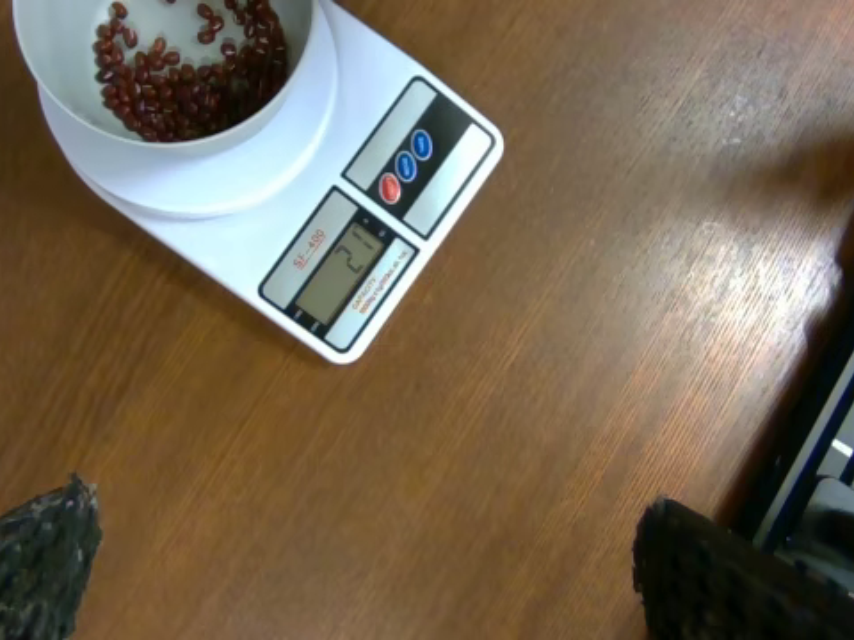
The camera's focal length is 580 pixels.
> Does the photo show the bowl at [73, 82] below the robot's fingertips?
No.
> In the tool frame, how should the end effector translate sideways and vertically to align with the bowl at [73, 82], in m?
0.132 m to the left and 0.056 m up.
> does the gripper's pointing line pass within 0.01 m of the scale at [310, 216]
No.
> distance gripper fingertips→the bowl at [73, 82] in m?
0.247 m.
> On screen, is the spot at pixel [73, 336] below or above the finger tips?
Above.
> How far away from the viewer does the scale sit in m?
0.294 m.
